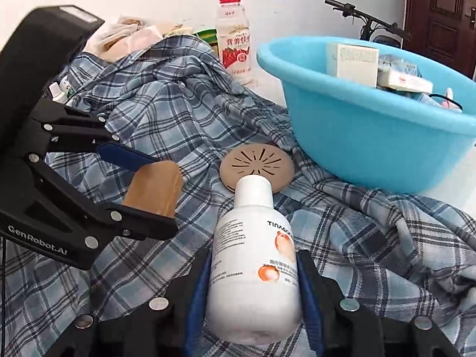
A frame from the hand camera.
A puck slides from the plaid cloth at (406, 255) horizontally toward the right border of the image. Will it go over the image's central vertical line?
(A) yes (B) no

(B)

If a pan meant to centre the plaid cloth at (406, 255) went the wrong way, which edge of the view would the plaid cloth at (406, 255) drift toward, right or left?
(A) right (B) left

(A)

